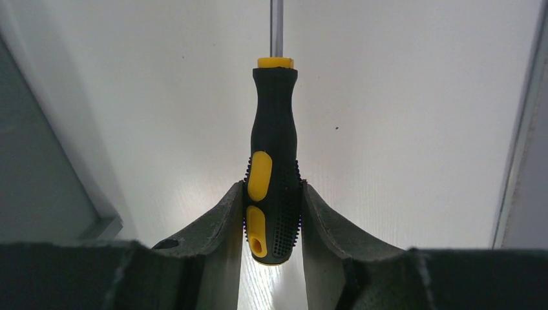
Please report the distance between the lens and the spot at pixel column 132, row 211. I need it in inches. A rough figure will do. 12 in.
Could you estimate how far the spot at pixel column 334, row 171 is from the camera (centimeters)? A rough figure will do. 30 cm.
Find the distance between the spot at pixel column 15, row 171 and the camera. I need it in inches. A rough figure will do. 9 in.
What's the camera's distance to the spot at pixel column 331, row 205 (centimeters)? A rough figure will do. 31 cm.
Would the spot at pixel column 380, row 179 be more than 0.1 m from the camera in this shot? Yes.
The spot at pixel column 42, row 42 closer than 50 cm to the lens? Yes.
